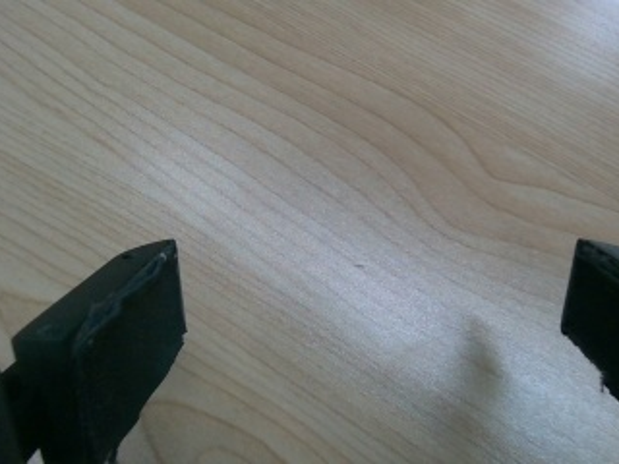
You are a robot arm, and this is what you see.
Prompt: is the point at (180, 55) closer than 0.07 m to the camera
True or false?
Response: false

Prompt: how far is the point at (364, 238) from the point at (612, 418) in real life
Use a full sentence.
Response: The Euclidean distance from the point at (612, 418) to the point at (364, 238) measures 0.086 m.

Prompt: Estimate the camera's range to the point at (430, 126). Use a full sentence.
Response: Relative to the camera, the point at (430, 126) sits at a depth of 0.150 m.

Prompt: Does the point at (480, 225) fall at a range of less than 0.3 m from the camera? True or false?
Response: true

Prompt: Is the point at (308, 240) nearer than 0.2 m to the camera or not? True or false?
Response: true

